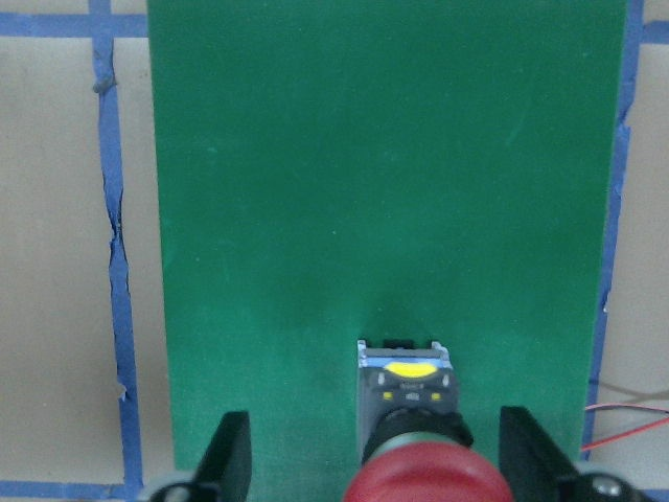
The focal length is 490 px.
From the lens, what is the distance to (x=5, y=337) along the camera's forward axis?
0.248 metres

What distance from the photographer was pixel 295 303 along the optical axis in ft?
0.553

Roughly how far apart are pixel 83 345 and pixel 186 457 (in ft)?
0.346

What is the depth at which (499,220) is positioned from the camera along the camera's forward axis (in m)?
0.164

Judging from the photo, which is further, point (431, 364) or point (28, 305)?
point (28, 305)

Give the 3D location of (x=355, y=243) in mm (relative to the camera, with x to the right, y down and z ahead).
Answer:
(7, -3, 165)

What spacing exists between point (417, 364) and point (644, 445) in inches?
6.98

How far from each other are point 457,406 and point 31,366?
219mm

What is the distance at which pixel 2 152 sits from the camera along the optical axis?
0.756 ft

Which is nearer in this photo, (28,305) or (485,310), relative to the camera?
(485,310)

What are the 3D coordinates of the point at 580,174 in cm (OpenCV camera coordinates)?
(8.1, -2.6, 16.1)

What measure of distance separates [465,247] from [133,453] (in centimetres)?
21.0

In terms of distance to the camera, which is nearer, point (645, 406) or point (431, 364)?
point (431, 364)

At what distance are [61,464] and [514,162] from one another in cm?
27.3

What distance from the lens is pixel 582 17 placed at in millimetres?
152

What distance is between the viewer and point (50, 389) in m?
0.253

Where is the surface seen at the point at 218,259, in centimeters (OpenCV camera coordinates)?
(-4.0, 0.3, 16.5)

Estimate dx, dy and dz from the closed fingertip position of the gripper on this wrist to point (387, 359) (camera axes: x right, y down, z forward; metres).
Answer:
(0.005, -0.021, 0.004)

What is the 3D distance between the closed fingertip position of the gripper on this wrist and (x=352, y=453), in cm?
2.6

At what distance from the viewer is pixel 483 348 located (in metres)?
0.172

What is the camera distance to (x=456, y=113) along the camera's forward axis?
15.8 centimetres

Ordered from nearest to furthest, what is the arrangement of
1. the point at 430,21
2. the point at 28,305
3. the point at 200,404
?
the point at 430,21 < the point at 200,404 < the point at 28,305

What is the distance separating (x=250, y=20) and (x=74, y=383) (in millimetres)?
205

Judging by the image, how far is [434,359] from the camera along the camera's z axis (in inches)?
6.50

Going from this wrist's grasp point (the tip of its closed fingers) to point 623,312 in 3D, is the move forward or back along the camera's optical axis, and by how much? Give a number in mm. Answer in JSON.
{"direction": "forward", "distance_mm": 82}

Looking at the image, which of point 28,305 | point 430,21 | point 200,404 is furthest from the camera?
point 28,305

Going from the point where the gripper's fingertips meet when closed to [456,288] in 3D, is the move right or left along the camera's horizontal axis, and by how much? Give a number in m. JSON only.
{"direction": "right", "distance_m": 0.030}
